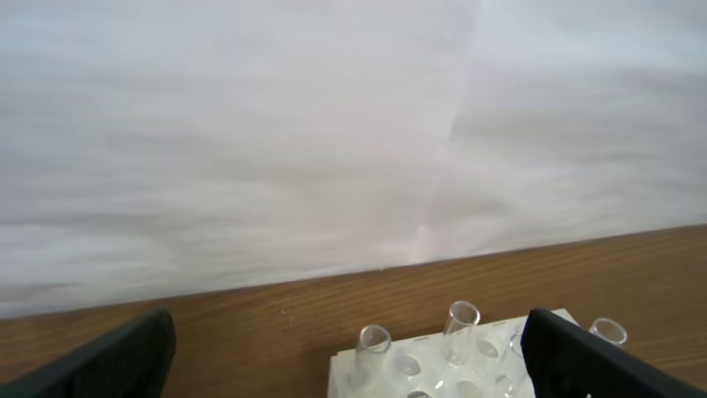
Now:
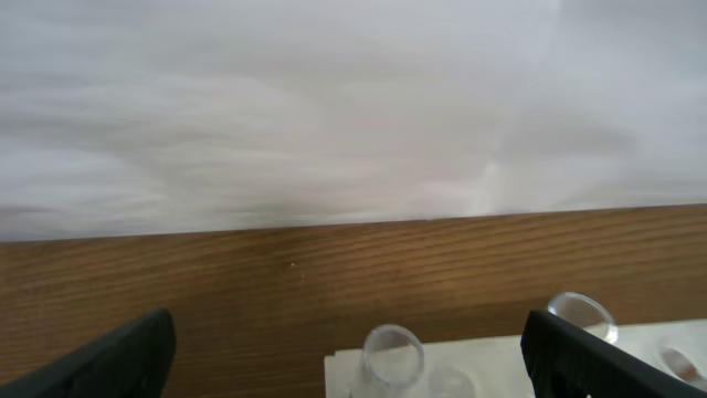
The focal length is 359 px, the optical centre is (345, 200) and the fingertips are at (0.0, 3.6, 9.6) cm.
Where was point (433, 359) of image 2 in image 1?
[395, 349]
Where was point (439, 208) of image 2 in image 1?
[387, 260]
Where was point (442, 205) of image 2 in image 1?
[389, 257]
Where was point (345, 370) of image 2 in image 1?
[344, 363]
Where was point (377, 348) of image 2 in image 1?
[365, 340]
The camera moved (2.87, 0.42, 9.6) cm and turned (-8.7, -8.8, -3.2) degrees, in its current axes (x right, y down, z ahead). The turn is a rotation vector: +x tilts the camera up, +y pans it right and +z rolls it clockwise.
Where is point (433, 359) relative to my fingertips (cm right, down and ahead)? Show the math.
Match in image 1: (395, 349)
Lens distortion: small
With the camera's turn undone = (395, 349) rotated by (8.7, 8.8, 3.2) degrees = (442, 296)
Parallax in y = 296 - 359 = -63 px
Pixels from centre = 296 - 200 = 96 px
Depth = (focal length · move down - pixels from centre · move ahead) / parallax = (359 · 0.42 - 96 · 9.6) / (-63) = (150.78 - 921.6) / (-63) = -770.82 / (-63) = 12.2 cm
Right of the camera = (x - centre x) · depth / focal length = (433 - 345) · 12.2 / 359 = 3.0 cm
Down from the camera = (y - centre y) · depth / focal length = (359 - 200) · 12.2 / 359 = 5.4 cm
Offset = (right, down, depth) - fingertips = (3.0, 5.4, 12.2) - (0.0, 3.6, 9.6) = (3.0, 1.8, 2.6) cm
If I closed now, would that point be between the fingertips? no
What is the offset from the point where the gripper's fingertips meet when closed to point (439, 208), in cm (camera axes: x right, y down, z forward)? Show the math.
Match in image 1: (387, 260)
Lens distortion: small
With the camera's turn undone = (387, 260) rotated by (8.7, 8.8, 3.2) degrees = (441, 210)
Parallax in x = 441 - 439 = 2 px, too small to triangulate
Depth ≈ 29.6 cm
Right of the camera = (x - centre x) · depth / focal length = (439 - 345) · 29.6 / 359 = 7.8 cm
Down from the camera = (y - centre y) · depth / focal length = (208 - 200) · 29.6 / 359 = 0.7 cm
Offset = (right, down, depth) - fingertips = (7.8, 0.7, 29.6) - (0.0, 3.6, 9.6) = (7.8, -2.9, 20.0) cm
If I closed now, would that point be between the fingertips? no
